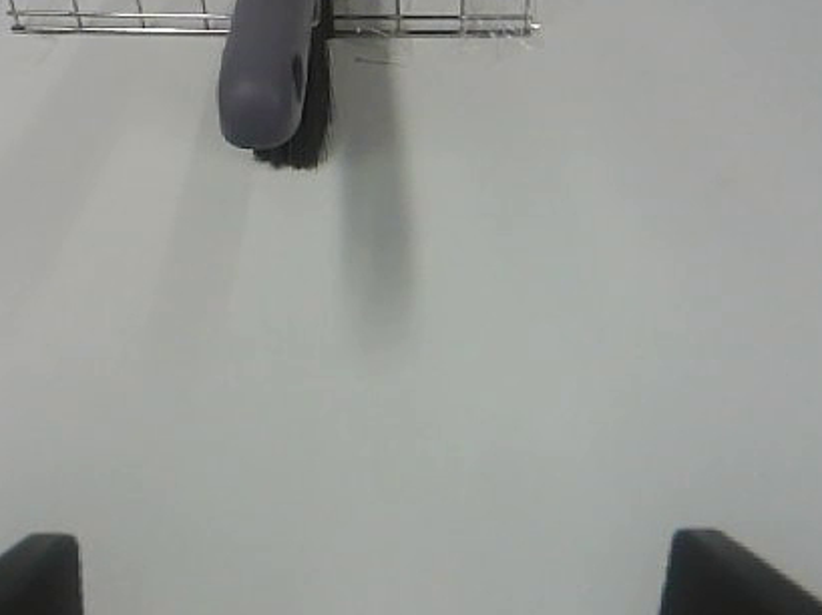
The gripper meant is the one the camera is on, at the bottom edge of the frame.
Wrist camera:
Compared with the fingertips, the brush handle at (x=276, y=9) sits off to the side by 1.1 inches to the left.
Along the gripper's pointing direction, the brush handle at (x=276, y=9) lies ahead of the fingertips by 11.3 inches.
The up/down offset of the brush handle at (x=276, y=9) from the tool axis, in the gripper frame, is 2.1 inches up.
